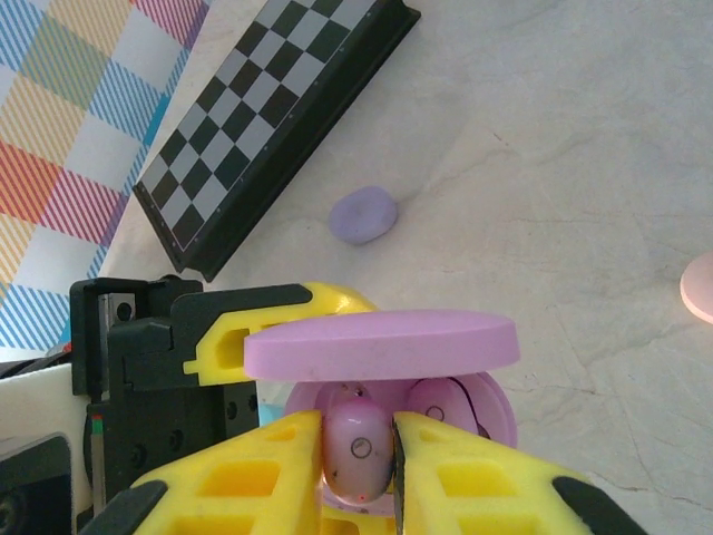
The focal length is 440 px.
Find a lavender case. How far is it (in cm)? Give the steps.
Location: (364, 215)
Endpoints: (330, 232), (394, 200)
Apparent span = √((394 − 330)² + (232 − 200)²) = 72 px
Real span ≈ 6.1 cm
Depth = focal length × real span / apparent span = 440 × 6.1 / 72 = 37.3 cm
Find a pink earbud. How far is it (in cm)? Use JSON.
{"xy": [359, 447], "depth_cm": 8.2}
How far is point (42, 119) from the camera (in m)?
0.584
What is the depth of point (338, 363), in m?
0.080
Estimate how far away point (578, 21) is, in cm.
33.9
